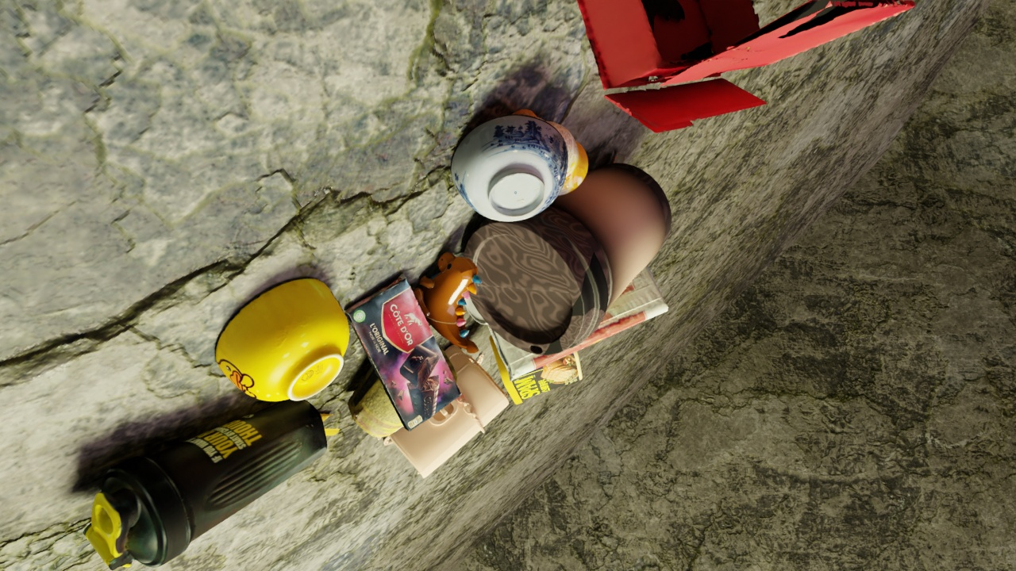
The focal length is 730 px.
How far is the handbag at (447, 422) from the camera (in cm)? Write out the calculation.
Edges: (485, 369), (406, 457)
Actual size ≈ 16.9 cm
Size in the image = √((485 − 406)² + (457 − 369)²) = 118 px
Distance from the camera = focal length × actual size ÷ size in the image = 730 × 16.9 ÷ 118 = 104.6 cm
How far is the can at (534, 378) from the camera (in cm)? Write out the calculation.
Edges: (496, 365), (581, 366)
Actual size ≈ 11.9 cm
Size in the image = √((581 − 496)² + (366 − 365)²) = 85 px
Distance from the camera = focal length × actual size ÷ size in the image = 730 × 11.9 ÷ 85 = 102.2 cm
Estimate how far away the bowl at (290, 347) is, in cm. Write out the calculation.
Edges: (216, 340), (349, 340)
Actual size ≈ 11.8 cm
Size in the image = 349 − 216 = 133 px
Distance from the camera = focal length × actual size ÷ size in the image = 730 × 11.8 ÷ 133 = 64.8 cm
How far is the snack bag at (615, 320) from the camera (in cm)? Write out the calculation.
Edges: (502, 355), (660, 291)
Actual size ≈ 21.8 cm
Size in the image = √((660 − 502)² + (355 − 291)²) = 170 px
Distance from the camera = focal length × actual size ÷ size in the image = 730 × 21.8 ÷ 170 = 93.6 cm
